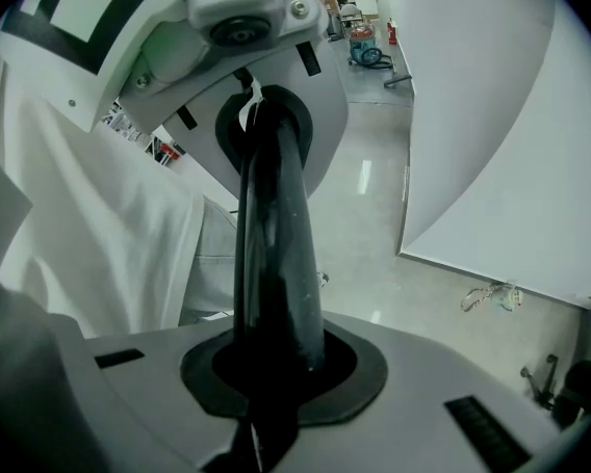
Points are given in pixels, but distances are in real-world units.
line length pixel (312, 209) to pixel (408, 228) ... 64.2 cm
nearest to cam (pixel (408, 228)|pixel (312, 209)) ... pixel (408, 228)
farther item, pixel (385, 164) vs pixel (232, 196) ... pixel (232, 196)
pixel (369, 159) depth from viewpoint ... 111.7 cm
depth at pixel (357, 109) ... 103.8 cm
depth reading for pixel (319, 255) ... 102.8 cm
